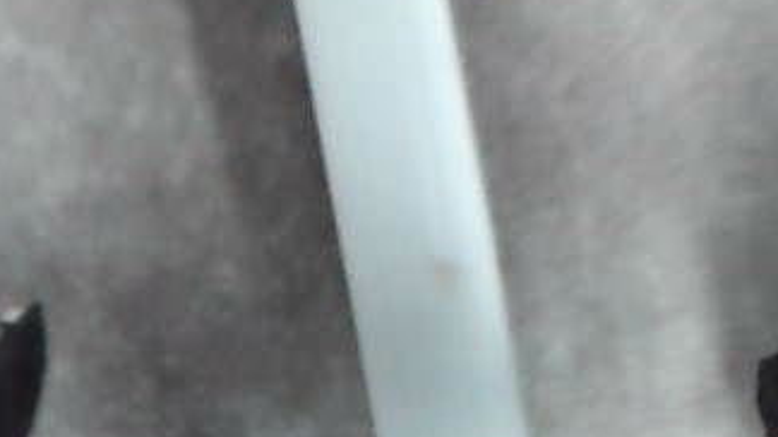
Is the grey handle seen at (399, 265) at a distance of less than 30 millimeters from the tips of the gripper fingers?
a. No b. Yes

b

